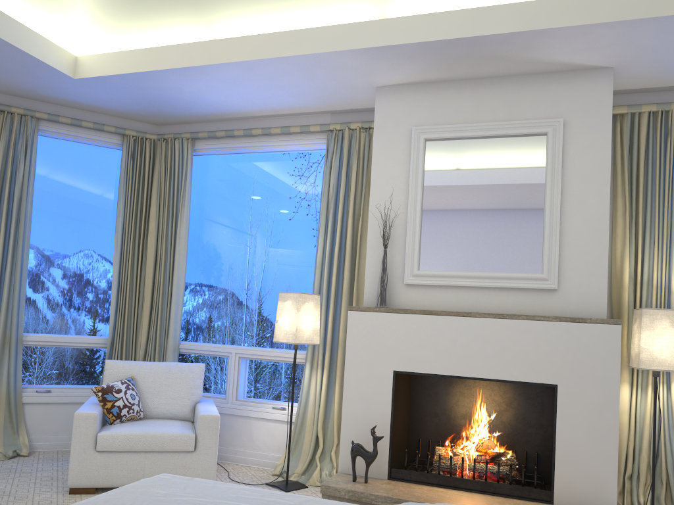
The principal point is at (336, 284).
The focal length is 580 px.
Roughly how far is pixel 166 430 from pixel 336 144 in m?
2.14

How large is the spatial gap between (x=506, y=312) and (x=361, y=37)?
169 cm

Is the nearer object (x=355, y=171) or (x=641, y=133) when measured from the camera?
(x=641, y=133)

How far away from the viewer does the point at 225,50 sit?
11.2 ft

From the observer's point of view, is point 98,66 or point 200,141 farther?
point 200,141

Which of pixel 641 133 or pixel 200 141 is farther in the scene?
pixel 200 141

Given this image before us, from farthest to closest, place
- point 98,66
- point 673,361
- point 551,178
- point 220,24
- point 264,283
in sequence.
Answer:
point 264,283 > point 98,66 > point 220,24 > point 551,178 > point 673,361

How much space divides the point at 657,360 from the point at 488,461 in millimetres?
1057

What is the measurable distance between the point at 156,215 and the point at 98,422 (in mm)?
1770

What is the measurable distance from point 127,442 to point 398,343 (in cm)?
162

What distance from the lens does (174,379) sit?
3780mm

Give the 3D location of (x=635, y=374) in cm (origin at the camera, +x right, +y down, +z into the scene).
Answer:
(168, 51, 328)

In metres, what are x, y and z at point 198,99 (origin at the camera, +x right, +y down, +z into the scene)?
(-0.95, -1.26, 4.00)

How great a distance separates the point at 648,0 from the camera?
8.73 ft

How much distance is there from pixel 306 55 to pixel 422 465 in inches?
96.2

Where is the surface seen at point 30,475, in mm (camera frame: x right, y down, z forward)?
(-1853, 1158, 3526)

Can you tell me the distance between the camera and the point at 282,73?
11.4 ft

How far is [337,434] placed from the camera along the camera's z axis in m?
3.79

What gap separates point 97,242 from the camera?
4.43 metres

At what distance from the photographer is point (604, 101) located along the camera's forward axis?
10.3 ft

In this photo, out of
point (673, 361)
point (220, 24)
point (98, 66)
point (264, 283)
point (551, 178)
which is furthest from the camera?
point (264, 283)

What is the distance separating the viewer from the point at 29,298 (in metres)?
4.21

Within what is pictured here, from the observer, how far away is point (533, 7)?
9.29 ft
